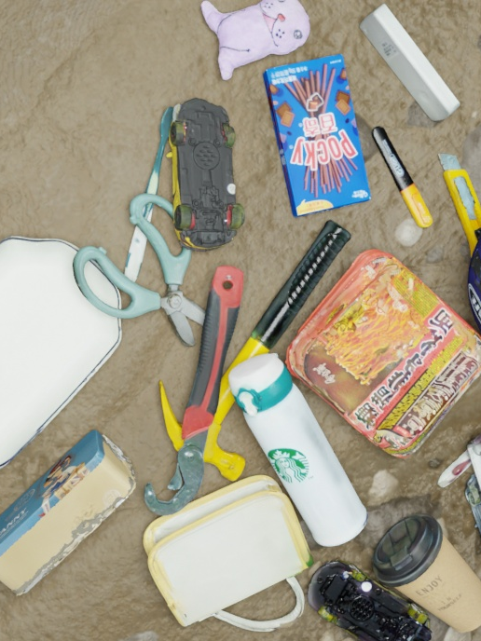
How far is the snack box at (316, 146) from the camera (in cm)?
91.2
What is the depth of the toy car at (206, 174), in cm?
88.6
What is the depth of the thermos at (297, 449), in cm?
90.3
